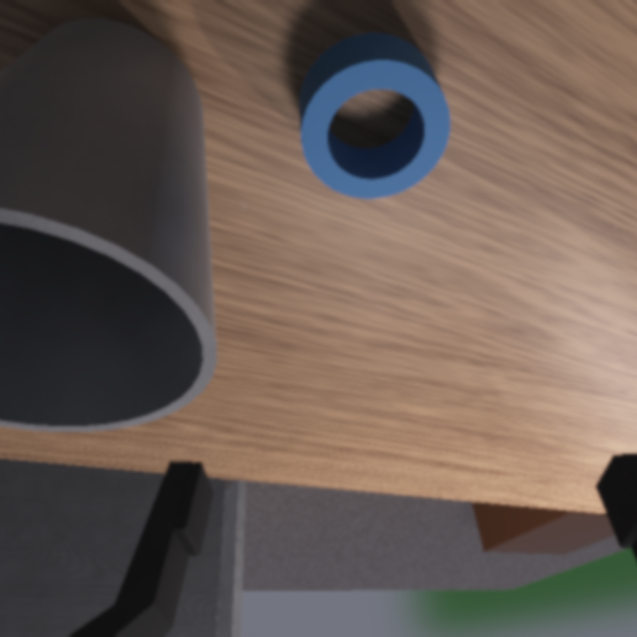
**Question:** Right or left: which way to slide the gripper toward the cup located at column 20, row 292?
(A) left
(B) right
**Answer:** A

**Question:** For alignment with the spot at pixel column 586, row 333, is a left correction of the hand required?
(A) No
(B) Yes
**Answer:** A

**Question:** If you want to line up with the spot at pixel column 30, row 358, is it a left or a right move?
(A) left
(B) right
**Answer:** A

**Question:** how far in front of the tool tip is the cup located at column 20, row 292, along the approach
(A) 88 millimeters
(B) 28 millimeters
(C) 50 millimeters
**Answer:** C

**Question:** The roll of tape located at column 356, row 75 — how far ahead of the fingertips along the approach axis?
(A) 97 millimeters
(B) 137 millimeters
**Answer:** A

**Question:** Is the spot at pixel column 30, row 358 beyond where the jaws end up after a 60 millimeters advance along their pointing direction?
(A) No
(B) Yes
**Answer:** A

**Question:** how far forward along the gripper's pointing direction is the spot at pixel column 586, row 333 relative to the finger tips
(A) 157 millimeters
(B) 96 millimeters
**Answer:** A

